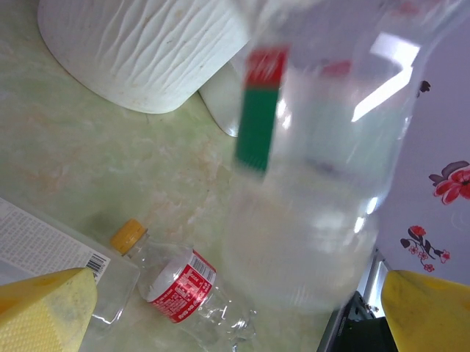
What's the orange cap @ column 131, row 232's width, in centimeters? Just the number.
1.8
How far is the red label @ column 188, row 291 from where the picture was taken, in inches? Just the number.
9.7
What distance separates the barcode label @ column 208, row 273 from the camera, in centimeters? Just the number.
26.3
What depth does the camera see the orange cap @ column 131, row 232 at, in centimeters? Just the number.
25.2
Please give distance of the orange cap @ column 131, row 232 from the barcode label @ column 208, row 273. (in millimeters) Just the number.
78
